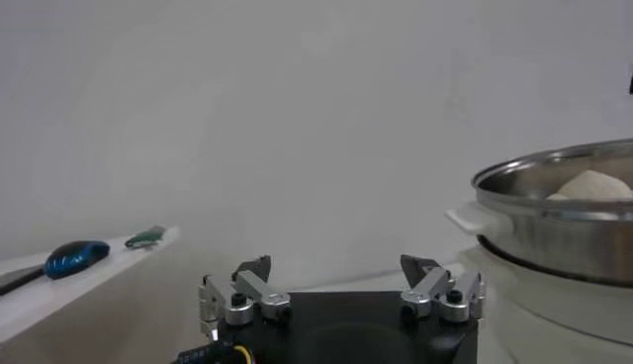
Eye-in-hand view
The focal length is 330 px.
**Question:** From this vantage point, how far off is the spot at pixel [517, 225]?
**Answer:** 0.317 metres.

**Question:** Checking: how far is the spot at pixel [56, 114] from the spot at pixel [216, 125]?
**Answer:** 0.338 metres.

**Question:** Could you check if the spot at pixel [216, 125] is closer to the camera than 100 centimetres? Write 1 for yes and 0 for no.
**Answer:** 1

